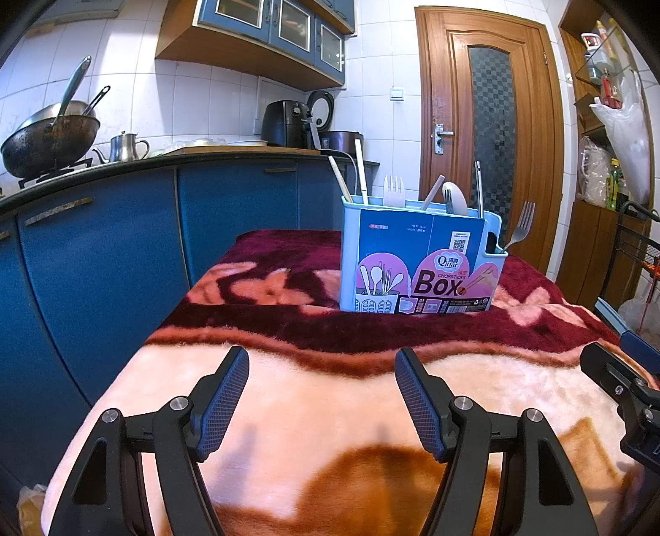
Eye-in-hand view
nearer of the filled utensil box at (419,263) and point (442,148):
the filled utensil box at (419,263)
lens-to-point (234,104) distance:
108.0 cm
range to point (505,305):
30.9 cm
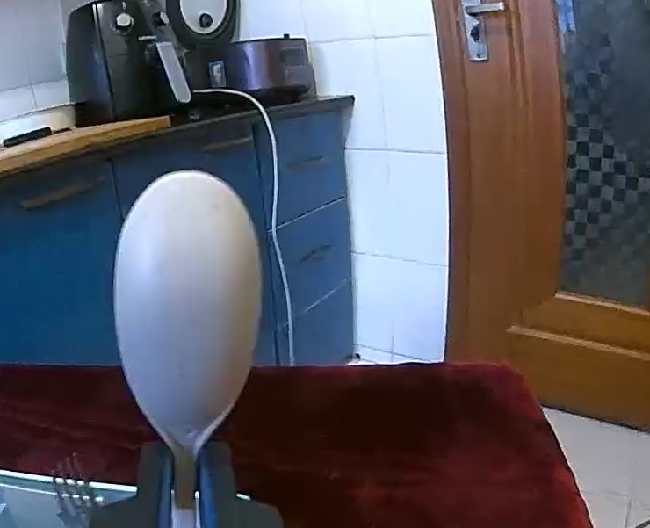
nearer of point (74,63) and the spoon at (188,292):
the spoon at (188,292)
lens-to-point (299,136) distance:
126.0 cm
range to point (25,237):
67.7 cm
